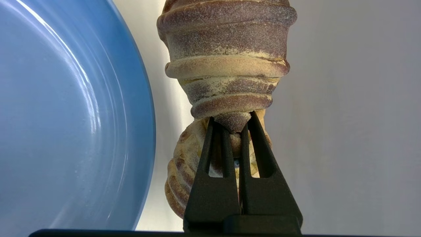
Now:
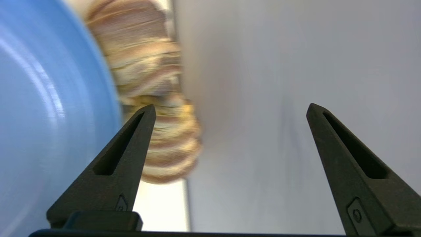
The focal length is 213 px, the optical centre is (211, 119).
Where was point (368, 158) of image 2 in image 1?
on the gripper
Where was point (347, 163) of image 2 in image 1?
on the gripper
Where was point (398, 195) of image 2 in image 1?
on the gripper
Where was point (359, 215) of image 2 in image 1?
on the gripper
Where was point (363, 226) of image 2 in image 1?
on the gripper
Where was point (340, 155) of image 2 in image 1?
on the gripper
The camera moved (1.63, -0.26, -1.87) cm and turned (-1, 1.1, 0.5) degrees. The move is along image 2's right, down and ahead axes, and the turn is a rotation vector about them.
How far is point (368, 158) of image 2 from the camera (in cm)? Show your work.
In image 1: it moves with the camera, so can't triangulate
Estimated depth ≈ 9.1 cm
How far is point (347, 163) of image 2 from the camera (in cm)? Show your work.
In image 1: it moves with the camera, so can't triangulate
Estimated depth ≈ 9.0 cm
